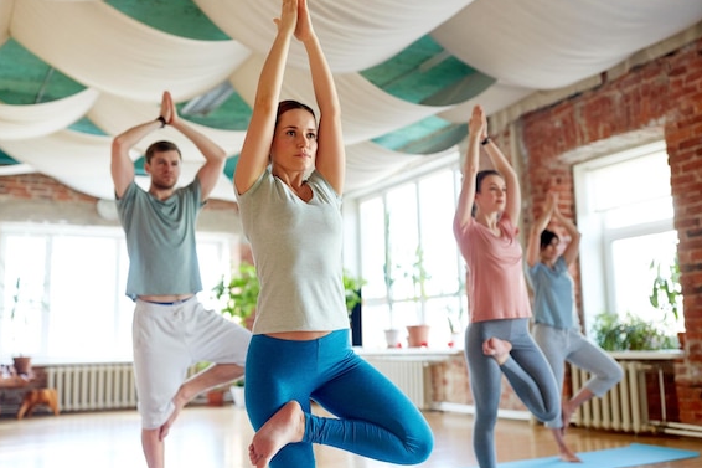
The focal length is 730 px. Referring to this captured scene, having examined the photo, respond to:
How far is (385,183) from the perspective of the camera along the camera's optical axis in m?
9.59

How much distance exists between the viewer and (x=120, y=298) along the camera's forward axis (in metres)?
9.80

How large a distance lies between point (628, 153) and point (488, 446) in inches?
149

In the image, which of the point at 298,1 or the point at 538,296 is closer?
the point at 298,1

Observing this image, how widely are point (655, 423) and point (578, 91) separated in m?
2.67

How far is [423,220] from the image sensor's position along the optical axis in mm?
8891

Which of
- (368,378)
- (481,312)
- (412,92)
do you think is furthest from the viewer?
(412,92)

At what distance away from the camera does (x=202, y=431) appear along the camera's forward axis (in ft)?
21.7

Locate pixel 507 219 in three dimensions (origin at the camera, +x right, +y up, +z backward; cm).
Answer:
(72, 7, -337)

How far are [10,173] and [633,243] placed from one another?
697 cm

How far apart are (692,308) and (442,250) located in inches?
143

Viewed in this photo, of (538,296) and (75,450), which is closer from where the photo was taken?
(538,296)

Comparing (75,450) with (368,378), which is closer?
(368,378)

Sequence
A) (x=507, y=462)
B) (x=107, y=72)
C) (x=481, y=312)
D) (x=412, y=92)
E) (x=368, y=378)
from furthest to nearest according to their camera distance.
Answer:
(x=412, y=92)
(x=107, y=72)
(x=507, y=462)
(x=481, y=312)
(x=368, y=378)

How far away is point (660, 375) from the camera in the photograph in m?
5.47

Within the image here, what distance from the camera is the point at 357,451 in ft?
6.18

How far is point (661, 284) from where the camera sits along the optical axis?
5577 mm

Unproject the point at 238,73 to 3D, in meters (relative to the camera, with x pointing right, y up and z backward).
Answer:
(-0.89, 1.26, -5.76)

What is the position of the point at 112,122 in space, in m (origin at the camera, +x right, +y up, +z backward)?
(-2.19, 1.02, -6.68)

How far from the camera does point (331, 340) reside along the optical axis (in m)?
1.89

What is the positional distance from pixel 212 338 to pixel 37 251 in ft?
24.0

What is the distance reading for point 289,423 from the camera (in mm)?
1764

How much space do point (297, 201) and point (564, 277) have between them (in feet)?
9.89
